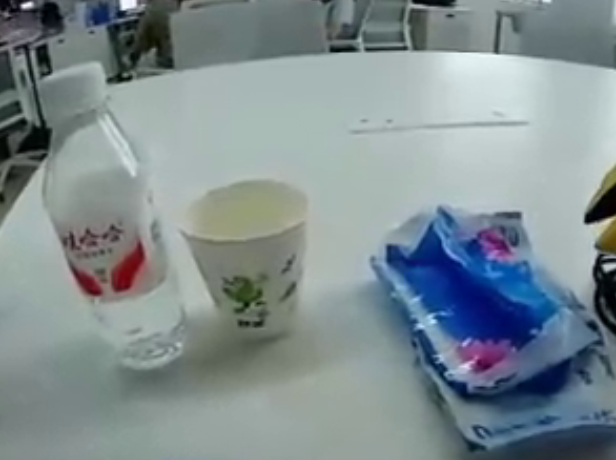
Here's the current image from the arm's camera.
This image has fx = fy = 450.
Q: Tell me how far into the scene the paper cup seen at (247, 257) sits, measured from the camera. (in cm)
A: 22.6
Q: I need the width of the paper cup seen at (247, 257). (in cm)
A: 6.0
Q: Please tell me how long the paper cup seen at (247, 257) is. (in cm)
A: 9.3
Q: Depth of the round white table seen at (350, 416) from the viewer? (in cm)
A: 23.1
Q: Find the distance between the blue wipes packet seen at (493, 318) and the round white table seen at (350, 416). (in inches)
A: 4.0
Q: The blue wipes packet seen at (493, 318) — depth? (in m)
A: 0.250
